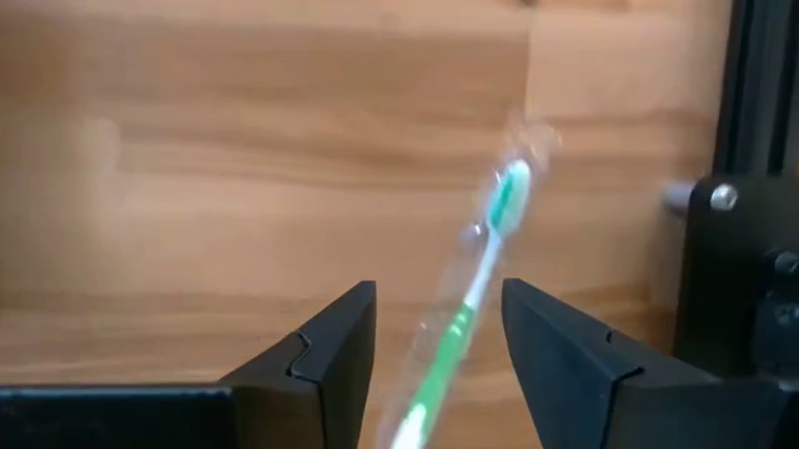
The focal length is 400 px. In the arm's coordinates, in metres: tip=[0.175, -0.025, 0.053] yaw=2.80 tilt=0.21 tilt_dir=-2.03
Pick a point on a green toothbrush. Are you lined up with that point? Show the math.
Green toothbrush: pixel (481, 281)
Going straight down, the gripper lands at: (428, 242)
Gap right in the picture ≈ 0.023 m
Gap up in the picture ≈ -0.018 m
Picture right, in the arm's axes = (cos(yaw), sin(yaw)) = (cos(2.80), sin(2.80)) = (-0.942, 0.335)
Picture up, in the arm's axes = (-sin(yaw), cos(yaw)) = (-0.335, -0.942)
Move = gap right × picture right + gap up × picture up = 0.023 × (-0.942, 0.335) + (-0.018) × (-0.335, -0.942) = (-0.016, 0.025) m
Target = tip + move = (0.175, -0.025) + (-0.016, 0.025) = (0.159, 0.000) m
Length of the move = √((-0.016)² + 0.025²) = 0.030 m
Lined up (within 0.02 m)? 0.030 ≥ 0.02, so no
